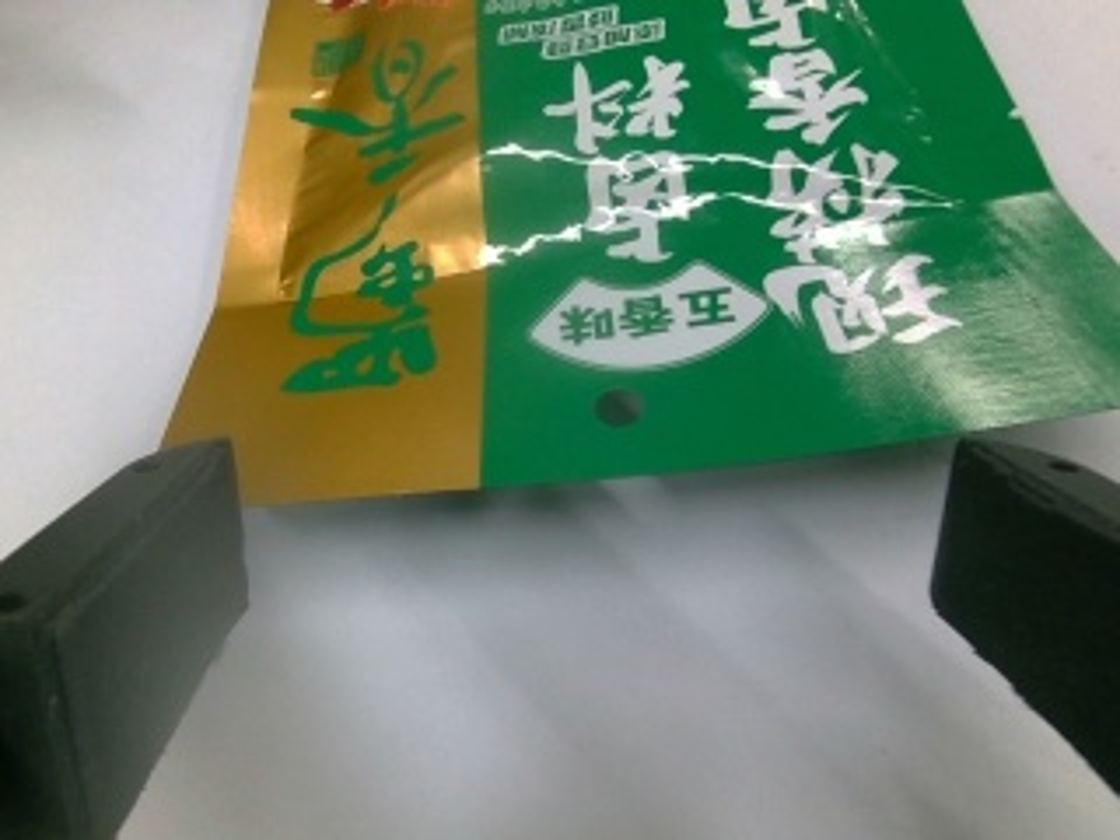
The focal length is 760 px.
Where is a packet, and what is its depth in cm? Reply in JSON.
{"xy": [649, 236], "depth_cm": 14.4}
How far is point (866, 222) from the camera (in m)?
0.137
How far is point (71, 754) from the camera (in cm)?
6.1
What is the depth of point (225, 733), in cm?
12.5
